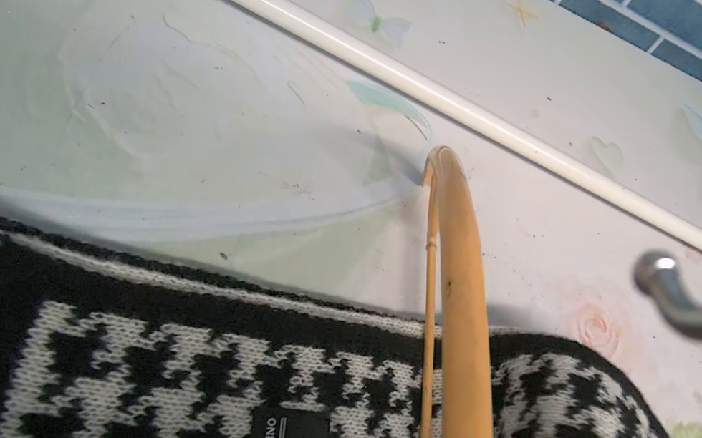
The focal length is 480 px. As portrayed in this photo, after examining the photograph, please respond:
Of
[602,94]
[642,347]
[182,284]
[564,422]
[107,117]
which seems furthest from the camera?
[602,94]

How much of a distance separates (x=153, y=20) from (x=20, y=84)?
0.221 feet

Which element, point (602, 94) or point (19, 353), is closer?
point (19, 353)

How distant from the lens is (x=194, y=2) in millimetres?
304

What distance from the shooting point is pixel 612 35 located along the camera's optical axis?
453 millimetres

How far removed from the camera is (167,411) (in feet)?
0.573

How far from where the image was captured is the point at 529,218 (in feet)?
0.985

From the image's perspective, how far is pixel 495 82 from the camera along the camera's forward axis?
36.0 cm

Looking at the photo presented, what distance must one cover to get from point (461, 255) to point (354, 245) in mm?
149

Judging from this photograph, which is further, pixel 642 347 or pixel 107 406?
pixel 642 347

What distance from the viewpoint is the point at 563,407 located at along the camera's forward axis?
17.5 centimetres

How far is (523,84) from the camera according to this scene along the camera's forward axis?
370 millimetres

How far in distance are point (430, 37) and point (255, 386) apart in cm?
26.3

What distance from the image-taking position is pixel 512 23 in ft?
1.319

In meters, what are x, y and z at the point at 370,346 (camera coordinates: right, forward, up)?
(0.008, 0.206, -0.052)

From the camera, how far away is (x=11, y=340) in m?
0.178

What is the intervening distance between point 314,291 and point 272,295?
2.8 centimetres

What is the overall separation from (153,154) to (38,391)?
0.110m

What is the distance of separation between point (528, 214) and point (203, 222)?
188 mm

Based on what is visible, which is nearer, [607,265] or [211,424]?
[211,424]

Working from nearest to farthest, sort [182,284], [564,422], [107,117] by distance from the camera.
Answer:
[564,422], [182,284], [107,117]

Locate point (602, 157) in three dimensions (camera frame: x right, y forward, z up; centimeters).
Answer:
(19.6, 35.8, 4.7)

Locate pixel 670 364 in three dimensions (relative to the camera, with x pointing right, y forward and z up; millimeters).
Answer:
(212, 274, -89)
